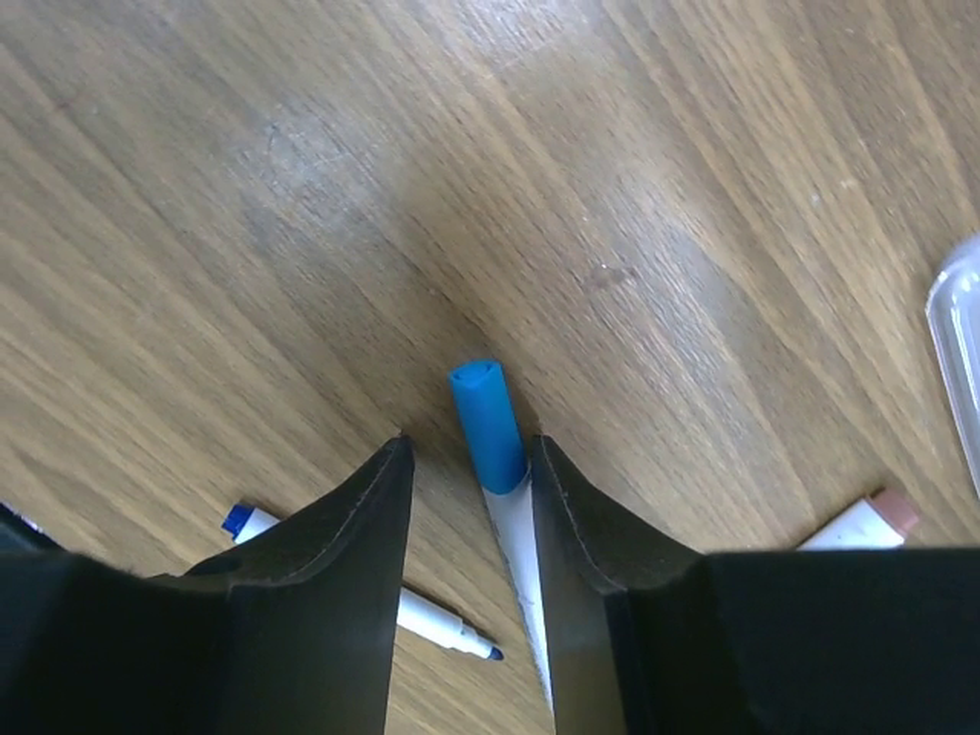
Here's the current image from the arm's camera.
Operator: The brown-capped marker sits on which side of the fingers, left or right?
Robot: right
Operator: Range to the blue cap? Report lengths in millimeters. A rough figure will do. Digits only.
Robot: 139
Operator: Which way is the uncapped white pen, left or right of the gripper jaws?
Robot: left
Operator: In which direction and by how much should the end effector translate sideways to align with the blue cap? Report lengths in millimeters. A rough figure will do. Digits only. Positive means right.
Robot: 6
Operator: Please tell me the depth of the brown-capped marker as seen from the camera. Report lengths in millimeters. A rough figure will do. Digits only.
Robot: 152
